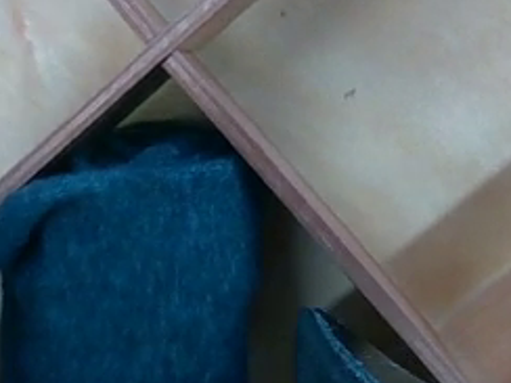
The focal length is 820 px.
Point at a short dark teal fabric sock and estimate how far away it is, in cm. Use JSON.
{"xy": [128, 252], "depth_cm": 13.4}
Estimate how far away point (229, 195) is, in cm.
13.5
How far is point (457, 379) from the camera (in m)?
0.140
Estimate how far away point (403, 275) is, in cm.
18.1
